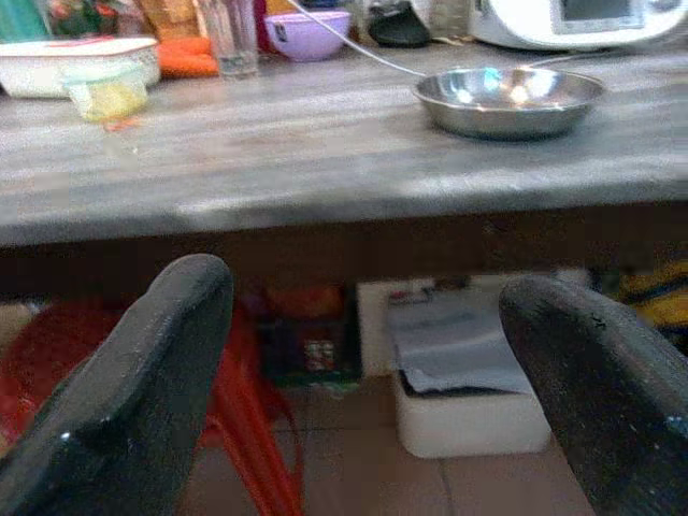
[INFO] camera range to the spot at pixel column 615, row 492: 66 millimetres
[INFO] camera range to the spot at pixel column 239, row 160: 342 millimetres
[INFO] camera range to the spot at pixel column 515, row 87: 392 millimetres
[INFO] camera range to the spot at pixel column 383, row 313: 934 millimetres
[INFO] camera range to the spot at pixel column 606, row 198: 263 millimetres
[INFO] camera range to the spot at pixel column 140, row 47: 539 millimetres
